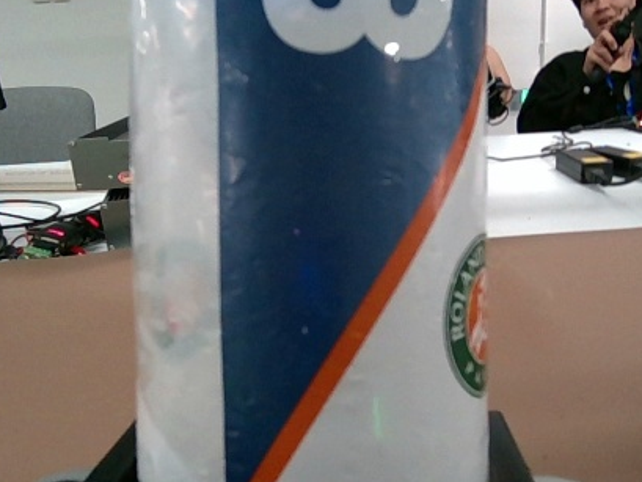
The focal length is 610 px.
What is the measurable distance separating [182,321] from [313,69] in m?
0.046

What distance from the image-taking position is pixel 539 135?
46.64 inches

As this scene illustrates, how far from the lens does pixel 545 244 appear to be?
561mm

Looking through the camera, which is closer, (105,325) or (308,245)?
(308,245)

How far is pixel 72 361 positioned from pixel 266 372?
35.3cm

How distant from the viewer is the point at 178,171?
0.330 ft

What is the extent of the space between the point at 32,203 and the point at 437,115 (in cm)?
92.5

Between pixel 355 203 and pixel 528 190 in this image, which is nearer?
pixel 355 203

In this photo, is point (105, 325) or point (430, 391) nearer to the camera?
point (430, 391)

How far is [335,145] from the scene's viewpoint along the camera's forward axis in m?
0.094

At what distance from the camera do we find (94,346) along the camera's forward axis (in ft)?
1.403

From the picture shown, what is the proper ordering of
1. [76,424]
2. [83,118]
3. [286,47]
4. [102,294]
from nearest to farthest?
[286,47]
[76,424]
[102,294]
[83,118]

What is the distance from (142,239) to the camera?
4.26 inches

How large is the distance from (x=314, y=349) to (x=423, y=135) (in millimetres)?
38

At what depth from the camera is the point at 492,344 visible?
38.8cm

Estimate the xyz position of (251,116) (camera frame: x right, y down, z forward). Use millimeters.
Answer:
(-11, -19, 95)

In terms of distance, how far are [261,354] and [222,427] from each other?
1.5 centimetres

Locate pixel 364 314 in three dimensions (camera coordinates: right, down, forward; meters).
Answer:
(0.007, 0.012, 0.097)

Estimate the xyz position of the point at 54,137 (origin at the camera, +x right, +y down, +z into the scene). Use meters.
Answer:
(-0.744, -0.290, 1.750)

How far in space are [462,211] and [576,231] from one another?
53.3cm

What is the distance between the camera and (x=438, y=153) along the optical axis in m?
0.099

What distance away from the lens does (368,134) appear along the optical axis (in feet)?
0.310

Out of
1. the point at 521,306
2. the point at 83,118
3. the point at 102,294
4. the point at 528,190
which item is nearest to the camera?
the point at 521,306
